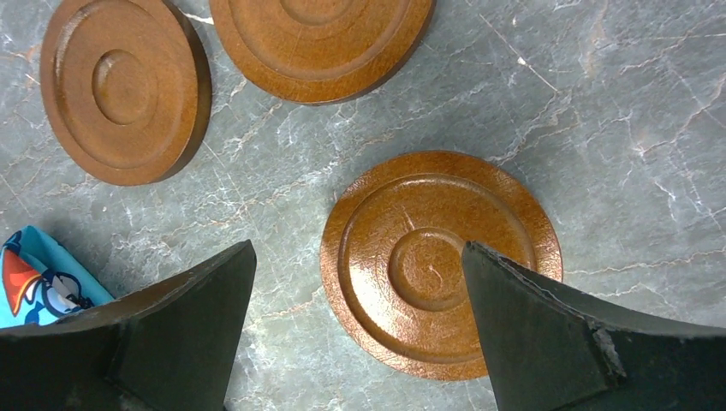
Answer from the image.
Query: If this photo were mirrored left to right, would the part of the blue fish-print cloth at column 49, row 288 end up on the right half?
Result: yes
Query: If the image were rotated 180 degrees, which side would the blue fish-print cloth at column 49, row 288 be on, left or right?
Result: right
